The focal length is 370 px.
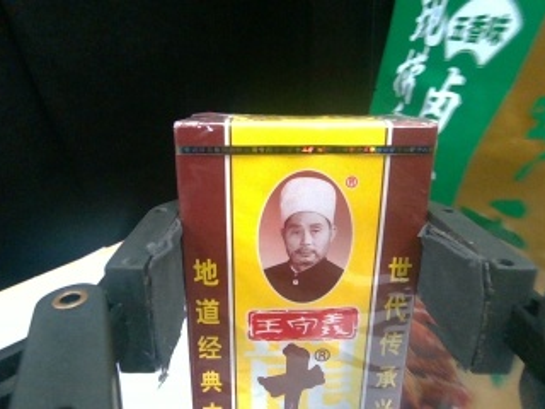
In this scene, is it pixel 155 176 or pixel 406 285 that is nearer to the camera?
pixel 406 285

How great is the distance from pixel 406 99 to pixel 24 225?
3.808 ft

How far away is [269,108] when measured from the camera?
137.9 centimetres

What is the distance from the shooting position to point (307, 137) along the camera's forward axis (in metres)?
0.082

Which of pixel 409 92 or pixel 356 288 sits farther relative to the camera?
pixel 409 92

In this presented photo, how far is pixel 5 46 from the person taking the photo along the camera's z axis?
0.873m

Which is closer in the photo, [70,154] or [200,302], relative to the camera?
[200,302]

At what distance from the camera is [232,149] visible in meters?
0.082

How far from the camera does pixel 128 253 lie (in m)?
0.073

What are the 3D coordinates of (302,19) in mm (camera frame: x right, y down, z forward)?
(102, -634, 1265)

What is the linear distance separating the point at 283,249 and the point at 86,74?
109.6 centimetres

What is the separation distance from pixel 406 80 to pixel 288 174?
0.125 metres

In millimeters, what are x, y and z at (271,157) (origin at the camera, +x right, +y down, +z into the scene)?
(0, -11, 83)

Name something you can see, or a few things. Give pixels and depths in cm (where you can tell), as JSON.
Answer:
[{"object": "yellow-and-maroon printed carton", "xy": [302, 263], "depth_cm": 9.0}, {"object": "green-and-orange bag", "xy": [503, 103]}]

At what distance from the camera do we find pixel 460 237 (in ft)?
0.262

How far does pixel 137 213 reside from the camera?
1.236 meters

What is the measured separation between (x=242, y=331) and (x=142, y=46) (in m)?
1.133

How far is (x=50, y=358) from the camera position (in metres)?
0.052
